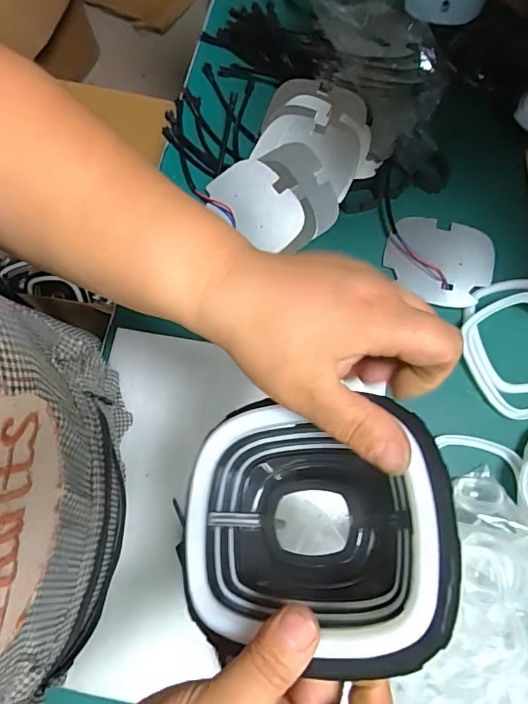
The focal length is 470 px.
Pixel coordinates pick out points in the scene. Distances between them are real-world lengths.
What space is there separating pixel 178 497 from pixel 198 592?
261 millimetres

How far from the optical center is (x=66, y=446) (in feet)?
0.880

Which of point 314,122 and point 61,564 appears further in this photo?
point 314,122

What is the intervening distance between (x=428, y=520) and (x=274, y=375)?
0.095m

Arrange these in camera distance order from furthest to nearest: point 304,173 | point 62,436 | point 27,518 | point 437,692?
point 304,173, point 437,692, point 62,436, point 27,518

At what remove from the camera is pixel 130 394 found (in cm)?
51.9

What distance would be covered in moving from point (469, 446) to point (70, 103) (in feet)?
1.557

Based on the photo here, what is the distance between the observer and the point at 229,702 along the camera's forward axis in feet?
0.612

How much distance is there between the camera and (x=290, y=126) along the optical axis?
578 millimetres

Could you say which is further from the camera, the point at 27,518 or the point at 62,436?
the point at 62,436

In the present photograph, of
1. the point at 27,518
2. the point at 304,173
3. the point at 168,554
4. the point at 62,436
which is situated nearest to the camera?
the point at 27,518

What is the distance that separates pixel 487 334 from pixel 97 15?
1.927m

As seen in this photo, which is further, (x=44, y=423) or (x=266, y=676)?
(x=44, y=423)

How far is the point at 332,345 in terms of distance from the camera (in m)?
0.217

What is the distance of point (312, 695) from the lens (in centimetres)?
21.6

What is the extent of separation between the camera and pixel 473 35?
2.037 ft

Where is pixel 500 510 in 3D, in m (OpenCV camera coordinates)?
(0.230, 0.154, 0.457)

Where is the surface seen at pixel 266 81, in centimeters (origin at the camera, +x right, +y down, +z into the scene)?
(0.3, -36.2, 63.0)

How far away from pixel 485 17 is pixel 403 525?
69.9cm

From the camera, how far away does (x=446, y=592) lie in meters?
0.201

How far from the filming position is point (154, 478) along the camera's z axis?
0.494 meters

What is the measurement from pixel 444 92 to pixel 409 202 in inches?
5.77

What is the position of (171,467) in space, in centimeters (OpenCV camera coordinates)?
(-9.8, 12.2, 49.8)
